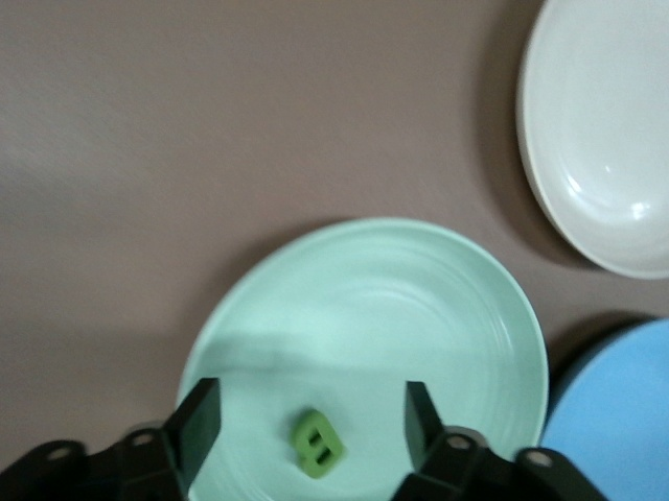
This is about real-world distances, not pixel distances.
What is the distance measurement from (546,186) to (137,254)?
0.715 feet

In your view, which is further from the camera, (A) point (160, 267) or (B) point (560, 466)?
(A) point (160, 267)

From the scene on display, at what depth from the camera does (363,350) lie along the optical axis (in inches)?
8.74

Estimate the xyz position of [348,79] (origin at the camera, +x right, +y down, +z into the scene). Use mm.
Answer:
(6, -90, 207)

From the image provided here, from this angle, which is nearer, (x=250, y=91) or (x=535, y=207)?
(x=250, y=91)

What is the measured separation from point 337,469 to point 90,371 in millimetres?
138

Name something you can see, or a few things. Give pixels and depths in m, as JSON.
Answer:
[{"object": "leaf-green letter", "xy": [318, 444], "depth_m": 0.212}]

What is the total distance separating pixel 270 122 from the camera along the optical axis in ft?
0.66

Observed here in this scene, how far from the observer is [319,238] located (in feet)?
0.64

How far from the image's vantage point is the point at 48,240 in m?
0.18

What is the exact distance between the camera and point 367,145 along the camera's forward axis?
0.21m

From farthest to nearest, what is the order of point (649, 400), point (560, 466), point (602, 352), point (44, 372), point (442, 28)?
point (649, 400) → point (602, 352) → point (442, 28) → point (44, 372) → point (560, 466)

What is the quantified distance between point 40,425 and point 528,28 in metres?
0.33

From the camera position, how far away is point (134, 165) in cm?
18.6

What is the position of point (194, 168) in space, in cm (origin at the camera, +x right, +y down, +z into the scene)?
(-6.8, -4.1, 19.3)

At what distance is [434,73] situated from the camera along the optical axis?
0.717 ft

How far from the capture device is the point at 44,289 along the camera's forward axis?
7.20 inches

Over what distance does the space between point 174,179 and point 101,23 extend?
72 mm
